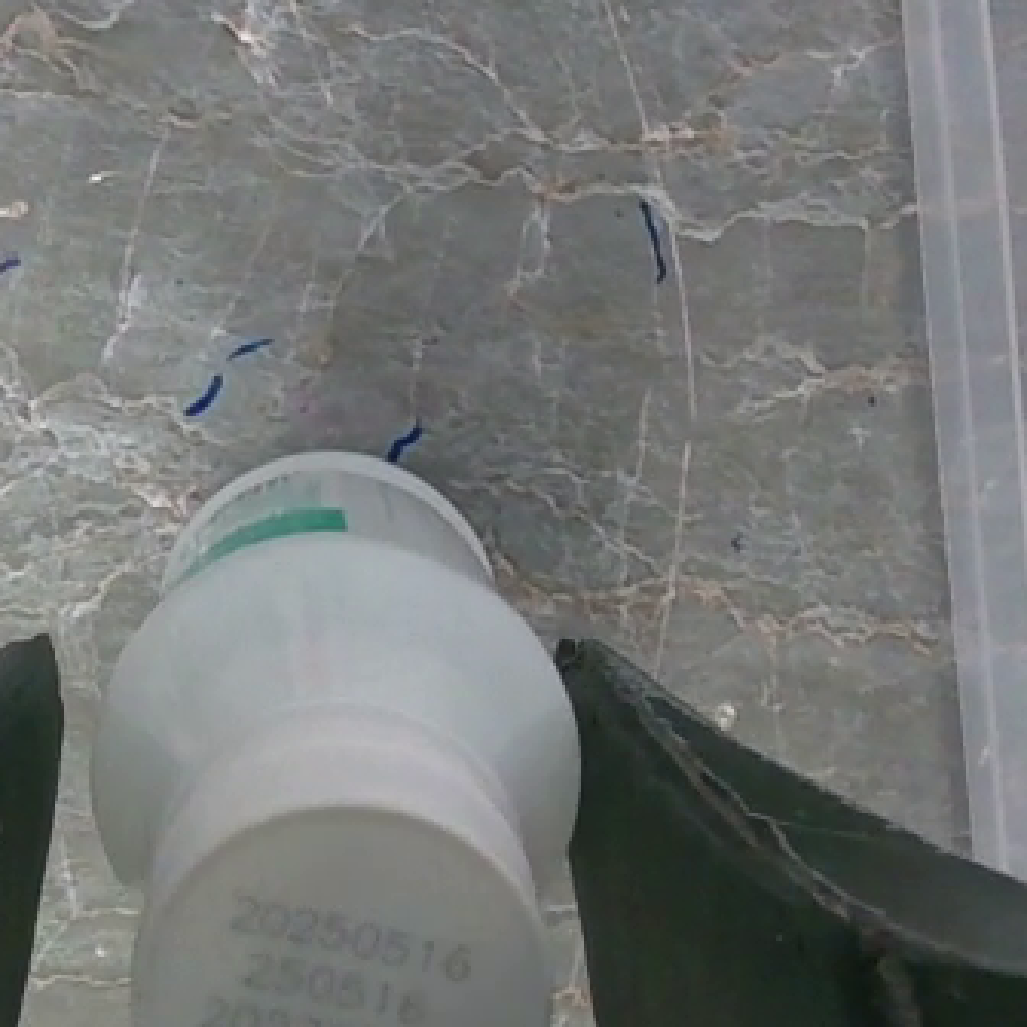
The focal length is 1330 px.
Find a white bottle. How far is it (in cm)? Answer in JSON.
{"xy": [337, 728], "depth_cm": 9.3}
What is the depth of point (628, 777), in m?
0.111
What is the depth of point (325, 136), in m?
0.173
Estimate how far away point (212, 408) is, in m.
0.180
